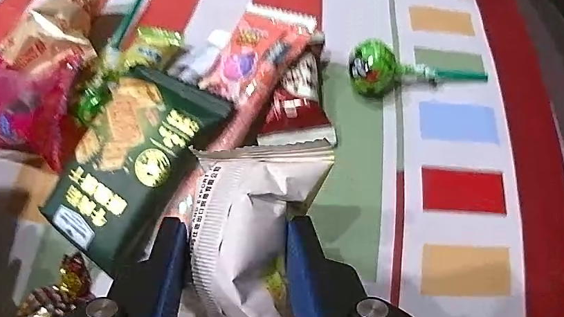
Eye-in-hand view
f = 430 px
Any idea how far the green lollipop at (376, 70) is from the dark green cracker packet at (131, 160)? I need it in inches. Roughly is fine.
Roughly 5 inches
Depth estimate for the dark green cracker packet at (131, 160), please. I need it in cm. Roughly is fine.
Roughly 17 centimetres
